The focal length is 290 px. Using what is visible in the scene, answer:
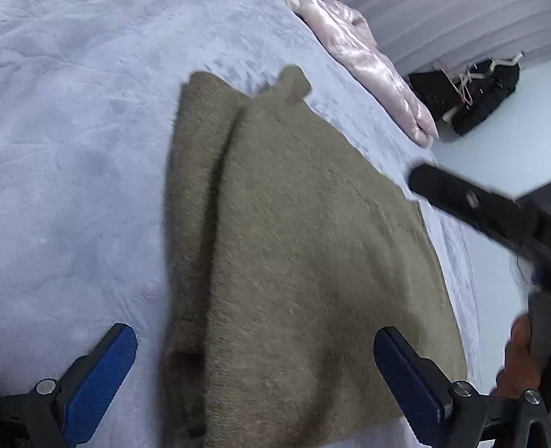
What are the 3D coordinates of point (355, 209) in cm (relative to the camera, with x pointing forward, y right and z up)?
(24.3, 7.0, 1.3)

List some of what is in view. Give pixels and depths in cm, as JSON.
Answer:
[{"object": "olive-brown knit garment", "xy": [288, 280], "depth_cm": 13.8}, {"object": "lilac bedspread", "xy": [20, 160], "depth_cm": 8.0}]

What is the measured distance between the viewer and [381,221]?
280 millimetres

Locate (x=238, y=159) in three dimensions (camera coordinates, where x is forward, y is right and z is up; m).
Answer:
(0.147, -0.019, 0.034)

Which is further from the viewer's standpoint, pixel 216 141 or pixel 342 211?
pixel 342 211

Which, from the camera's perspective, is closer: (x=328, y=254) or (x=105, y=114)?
(x=105, y=114)

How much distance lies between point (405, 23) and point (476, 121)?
0.819m

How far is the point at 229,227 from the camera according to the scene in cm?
12.4

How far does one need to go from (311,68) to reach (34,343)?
429 millimetres

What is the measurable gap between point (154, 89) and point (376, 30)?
1.837m

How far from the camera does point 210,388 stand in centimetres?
8.5

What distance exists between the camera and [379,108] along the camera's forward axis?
0.610 meters

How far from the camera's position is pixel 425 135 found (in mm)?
841

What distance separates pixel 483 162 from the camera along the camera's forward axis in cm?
150.2

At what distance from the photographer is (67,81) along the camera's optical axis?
0.350 ft

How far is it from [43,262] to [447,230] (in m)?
0.744

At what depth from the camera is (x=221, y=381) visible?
8.9cm

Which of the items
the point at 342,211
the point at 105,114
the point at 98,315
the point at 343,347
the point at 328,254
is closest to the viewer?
the point at 98,315
